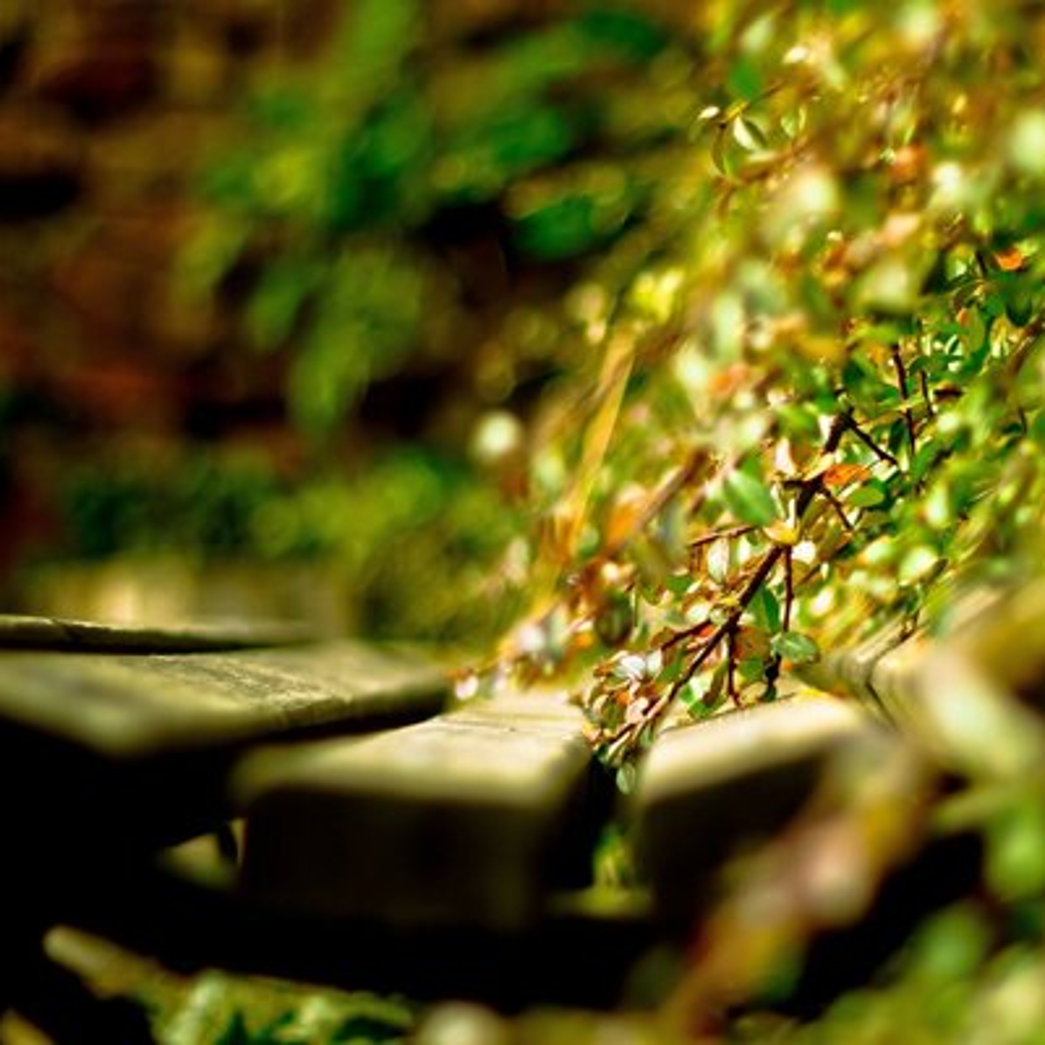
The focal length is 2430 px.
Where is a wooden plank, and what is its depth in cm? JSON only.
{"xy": [429, 819], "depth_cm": 51.3}
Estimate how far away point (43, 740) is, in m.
0.508
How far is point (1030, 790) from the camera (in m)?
0.464
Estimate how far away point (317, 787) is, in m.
0.517
